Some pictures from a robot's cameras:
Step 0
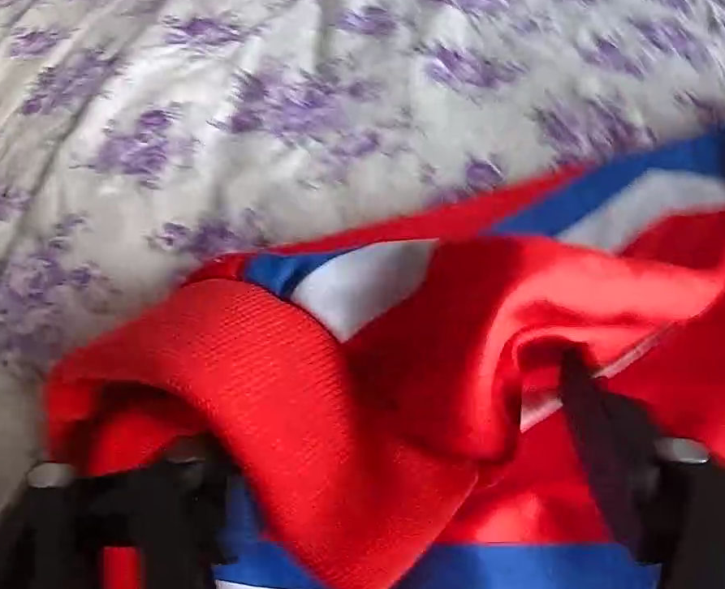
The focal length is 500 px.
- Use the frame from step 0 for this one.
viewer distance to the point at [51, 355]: 15.8 centimetres.
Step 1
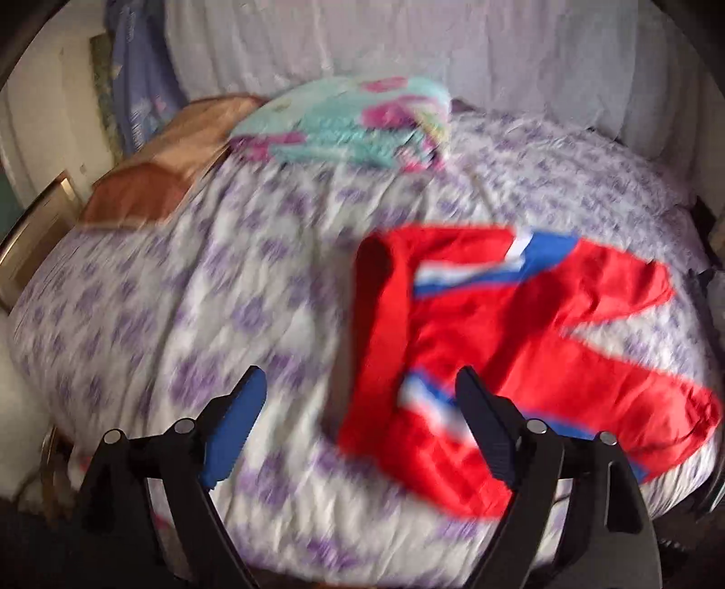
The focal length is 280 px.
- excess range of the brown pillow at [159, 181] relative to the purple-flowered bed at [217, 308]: 12.1 centimetres.
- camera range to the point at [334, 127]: 44.1 centimetres.
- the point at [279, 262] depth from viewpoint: 32.8 centimetres.
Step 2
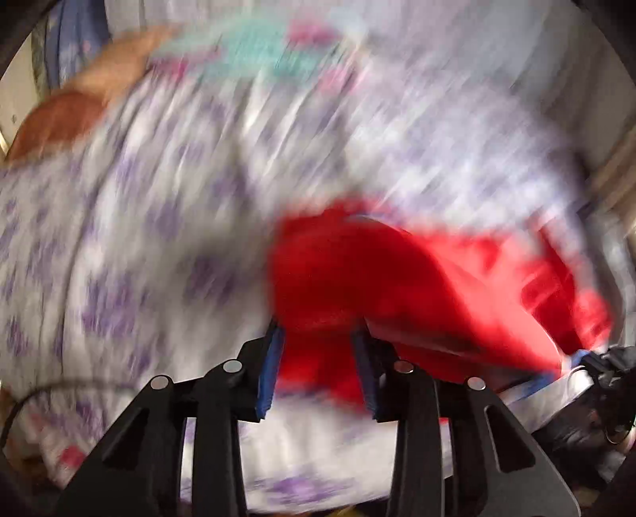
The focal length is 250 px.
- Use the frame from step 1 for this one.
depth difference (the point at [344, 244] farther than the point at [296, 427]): 14.1 centimetres.
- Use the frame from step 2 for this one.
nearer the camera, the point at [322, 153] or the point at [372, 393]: The point at [372, 393].
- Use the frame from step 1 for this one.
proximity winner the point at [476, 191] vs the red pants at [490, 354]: The red pants at [490, 354].
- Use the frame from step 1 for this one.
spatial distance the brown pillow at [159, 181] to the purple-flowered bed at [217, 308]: 35.2 centimetres.
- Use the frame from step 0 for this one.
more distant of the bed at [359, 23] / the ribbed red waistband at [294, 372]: The bed.
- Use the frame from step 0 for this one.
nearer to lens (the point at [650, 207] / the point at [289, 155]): The point at [650, 207].
